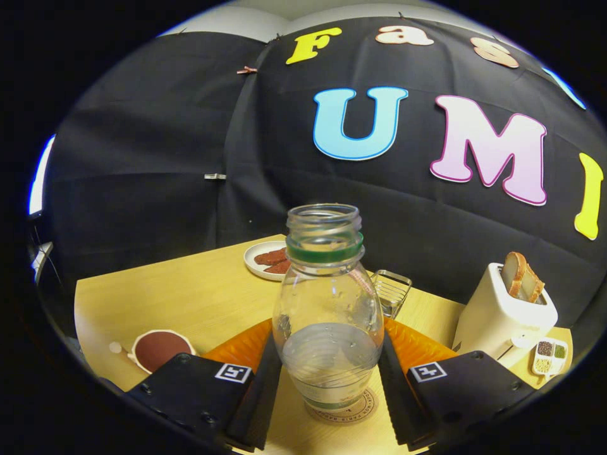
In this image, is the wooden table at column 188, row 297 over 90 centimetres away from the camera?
no

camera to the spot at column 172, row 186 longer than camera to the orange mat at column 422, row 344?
yes

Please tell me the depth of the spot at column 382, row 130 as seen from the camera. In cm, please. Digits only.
48.9

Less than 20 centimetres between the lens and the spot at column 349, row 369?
yes

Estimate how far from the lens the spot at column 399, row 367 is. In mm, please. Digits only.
68

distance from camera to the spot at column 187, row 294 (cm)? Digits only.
37.3

